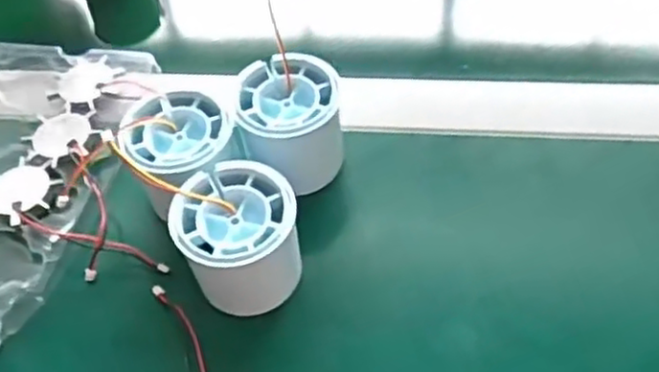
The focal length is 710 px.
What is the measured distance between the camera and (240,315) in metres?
0.338

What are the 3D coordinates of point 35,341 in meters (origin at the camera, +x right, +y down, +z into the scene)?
(-0.142, 0.075, 0.334)

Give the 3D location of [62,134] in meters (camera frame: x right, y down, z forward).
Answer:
(-0.149, -0.029, 0.391)

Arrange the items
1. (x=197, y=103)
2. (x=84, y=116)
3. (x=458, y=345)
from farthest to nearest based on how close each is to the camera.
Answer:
(x=84, y=116), (x=197, y=103), (x=458, y=345)

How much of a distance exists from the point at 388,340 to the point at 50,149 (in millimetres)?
213

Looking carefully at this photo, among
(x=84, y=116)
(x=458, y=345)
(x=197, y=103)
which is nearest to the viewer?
(x=458, y=345)

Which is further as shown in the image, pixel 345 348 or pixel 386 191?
pixel 386 191

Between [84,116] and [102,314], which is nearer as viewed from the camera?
[102,314]

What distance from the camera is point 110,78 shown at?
1.376ft

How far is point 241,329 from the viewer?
334 mm

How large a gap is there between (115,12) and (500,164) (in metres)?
0.303

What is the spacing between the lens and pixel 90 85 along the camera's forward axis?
415mm

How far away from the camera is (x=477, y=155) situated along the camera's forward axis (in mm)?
395

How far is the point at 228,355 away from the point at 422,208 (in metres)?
0.146

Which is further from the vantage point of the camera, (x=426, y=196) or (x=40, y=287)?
(x=426, y=196)

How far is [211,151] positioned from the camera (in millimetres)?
330

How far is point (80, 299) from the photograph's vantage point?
1.139 ft

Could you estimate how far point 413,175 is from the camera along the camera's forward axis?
403 millimetres

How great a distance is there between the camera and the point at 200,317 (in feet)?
1.097

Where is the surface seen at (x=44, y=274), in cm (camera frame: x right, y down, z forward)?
(-14.1, 4.4, 34.4)

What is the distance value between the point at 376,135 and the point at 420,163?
30mm

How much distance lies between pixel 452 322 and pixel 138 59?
246 millimetres

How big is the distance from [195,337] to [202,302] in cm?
2.0
